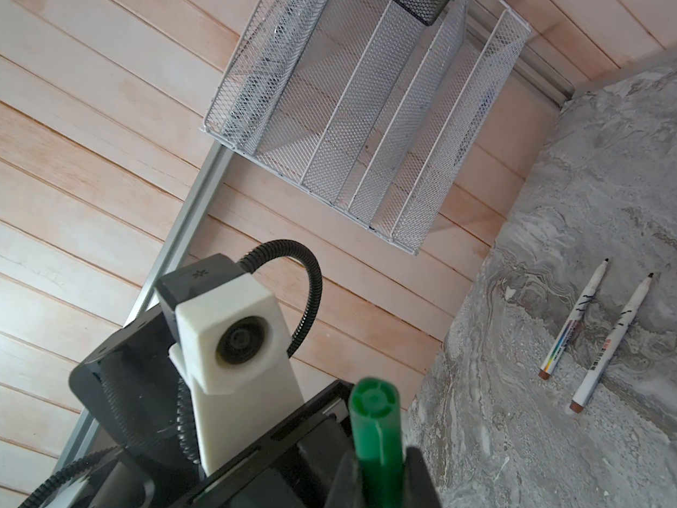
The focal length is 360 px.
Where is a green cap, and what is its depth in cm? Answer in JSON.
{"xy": [377, 397], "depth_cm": 8.3}
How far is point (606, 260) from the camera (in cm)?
36.8
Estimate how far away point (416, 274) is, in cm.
64.1
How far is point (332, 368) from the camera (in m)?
0.64
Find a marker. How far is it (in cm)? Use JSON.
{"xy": [571, 323], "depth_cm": 36.8}
